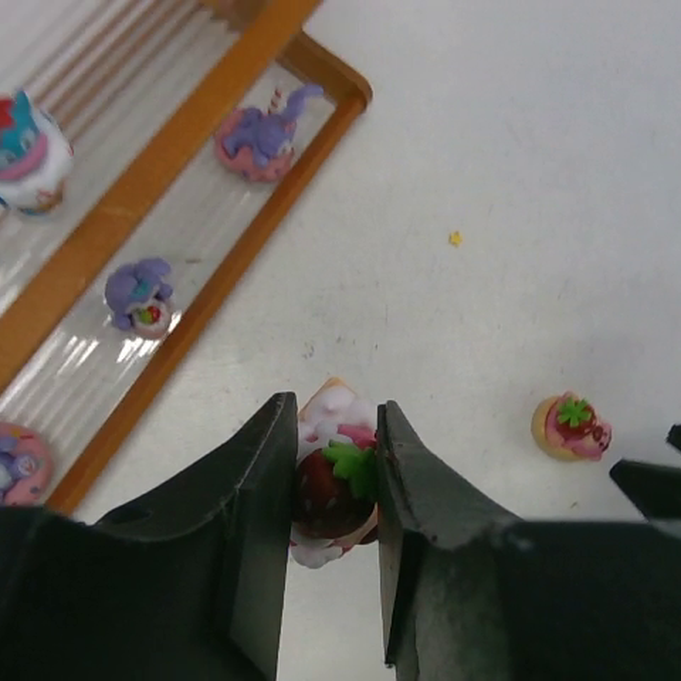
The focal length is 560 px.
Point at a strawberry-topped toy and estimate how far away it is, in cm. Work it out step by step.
Pixel: (571, 432)
Opposite edges: (542, 402), (598, 458)
Size in the image = √((598 − 542)² + (458 − 402)²) = 79 px
Physical size ≈ 6.3 cm
Distance = focal length × physical size ÷ size in the image = 560 × 6.3 ÷ 79 = 44.7 cm
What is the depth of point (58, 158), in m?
0.217
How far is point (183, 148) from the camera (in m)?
0.275
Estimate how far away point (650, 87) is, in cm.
59.2
